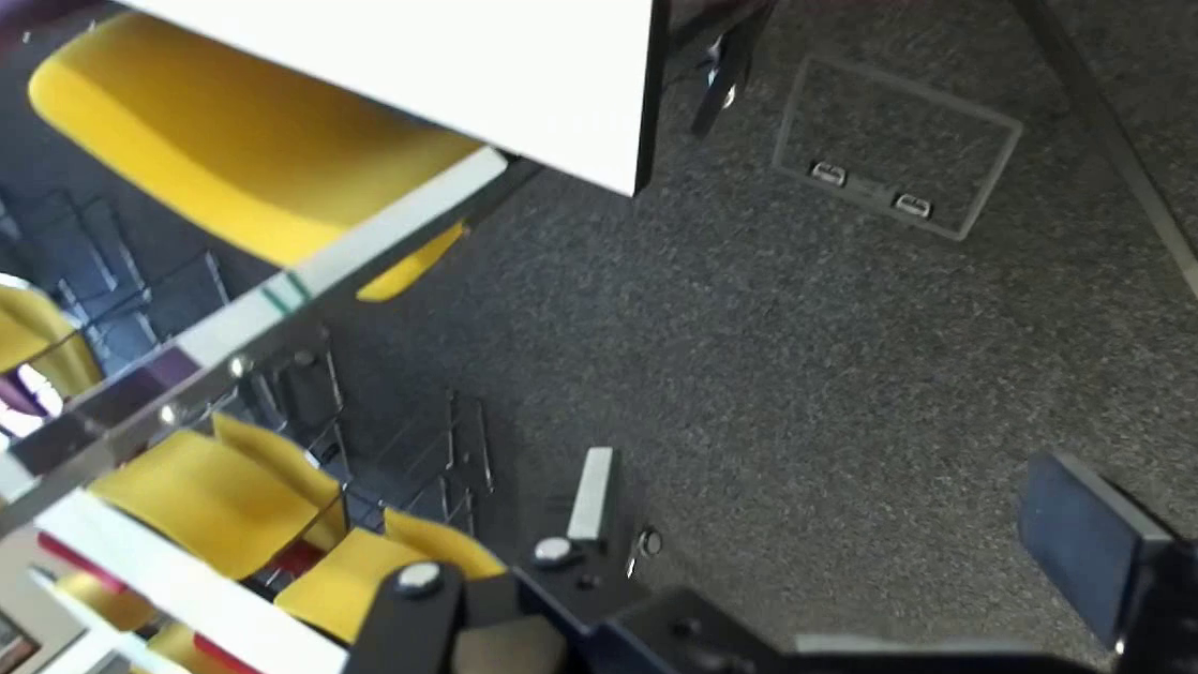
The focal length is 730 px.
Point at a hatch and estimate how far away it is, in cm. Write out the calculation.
Position in the image: (896, 145)
Endpoints: (783, 107), (996, 183)
Size in the image = √((996 − 783)² + (183 − 107)²) = 226 px
Real size ≈ 35.4 cm
Distance = focal length × real size / size in the image = 730 × 35.4 / 226 = 114.3 cm
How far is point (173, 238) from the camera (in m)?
2.363
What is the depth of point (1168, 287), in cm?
110.4
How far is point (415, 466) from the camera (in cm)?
259.7
